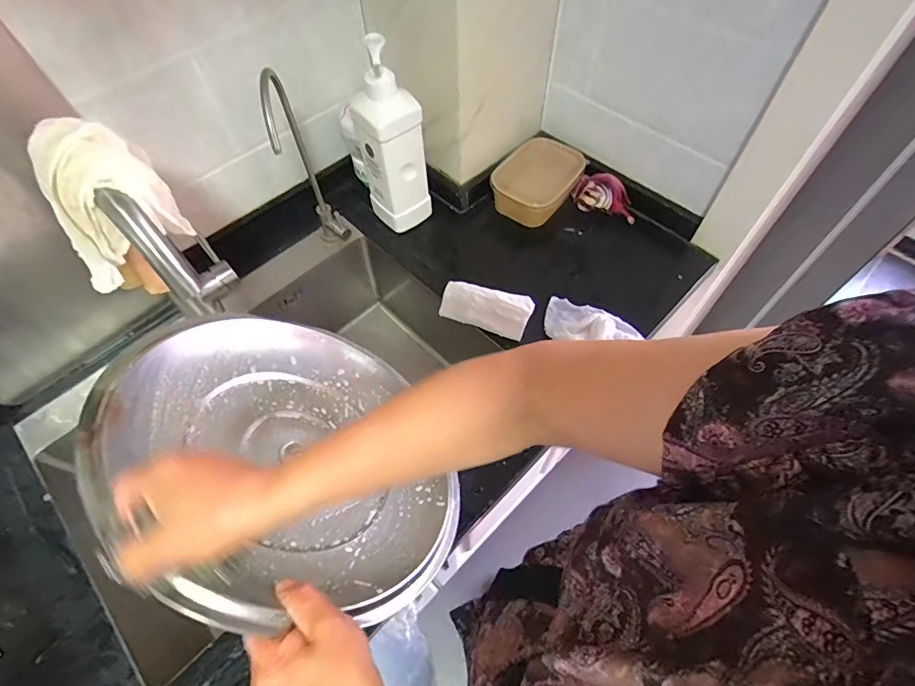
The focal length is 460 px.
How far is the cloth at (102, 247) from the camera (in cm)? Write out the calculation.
Opposite edges: (67, 117), (162, 293)
True size ~ 17.6 cm
Size in pixels = sqrt((162 - 67)**2 + (293 - 117)**2) = 200 px
Depth = focal length * true size / size in pixels = 460 * 17.6 / 200 = 40.5 cm
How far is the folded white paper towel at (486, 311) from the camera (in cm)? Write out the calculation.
Opposite edges: (442, 294), (528, 321)
True size ~ 12.9 cm
Size in pixels = sqrt((528 - 442)**2 + (321 - 294)**2) = 90 px
Depth = focal length * true size / size in pixels = 460 * 12.9 / 90 = 65.9 cm
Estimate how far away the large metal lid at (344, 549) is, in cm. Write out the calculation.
Opposite edges: (76, 475), (458, 475)
True size ~ 36.0 cm
Size in pixels = 458 - 76 = 382 px
Depth = focal length * true size / size in pixels = 460 * 36.0 / 382 = 43.4 cm
